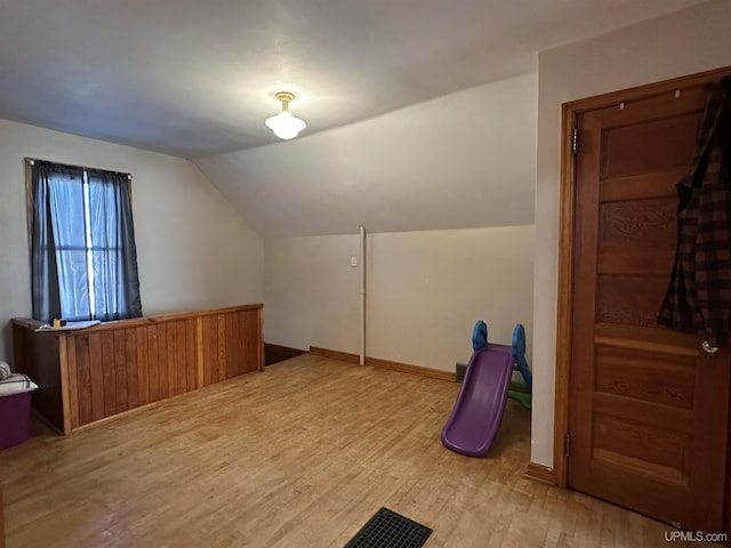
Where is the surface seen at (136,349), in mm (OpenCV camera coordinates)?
(-2034, 675, 3297)

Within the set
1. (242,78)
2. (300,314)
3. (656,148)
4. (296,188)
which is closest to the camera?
(656,148)

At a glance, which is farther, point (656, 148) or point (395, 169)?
point (395, 169)

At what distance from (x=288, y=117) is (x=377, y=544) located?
8.61 feet

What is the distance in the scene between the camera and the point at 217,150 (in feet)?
13.6

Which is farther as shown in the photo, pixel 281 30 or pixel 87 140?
pixel 87 140

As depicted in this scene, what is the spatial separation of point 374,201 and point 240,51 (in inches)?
88.0

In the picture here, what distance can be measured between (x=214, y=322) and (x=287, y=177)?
1.81 meters

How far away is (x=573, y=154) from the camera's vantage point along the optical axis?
202 centimetres

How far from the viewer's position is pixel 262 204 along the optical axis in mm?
4949

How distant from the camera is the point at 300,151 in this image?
3871 millimetres

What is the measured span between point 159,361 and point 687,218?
3.98 metres

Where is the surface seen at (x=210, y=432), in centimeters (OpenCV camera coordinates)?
(-121, 123, 289)

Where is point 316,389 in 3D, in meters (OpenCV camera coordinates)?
(-0.50, 1.19, 3.82)

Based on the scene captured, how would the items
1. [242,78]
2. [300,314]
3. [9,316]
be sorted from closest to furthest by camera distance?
[242,78] < [9,316] < [300,314]

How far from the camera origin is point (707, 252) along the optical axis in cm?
162

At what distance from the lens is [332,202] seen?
4.40 meters

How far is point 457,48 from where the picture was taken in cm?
208

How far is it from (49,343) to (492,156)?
3849mm

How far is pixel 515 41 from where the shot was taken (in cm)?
202

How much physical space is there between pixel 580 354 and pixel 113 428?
3.41 m

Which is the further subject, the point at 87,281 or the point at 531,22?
the point at 87,281

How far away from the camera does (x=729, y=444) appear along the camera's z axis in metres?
1.71
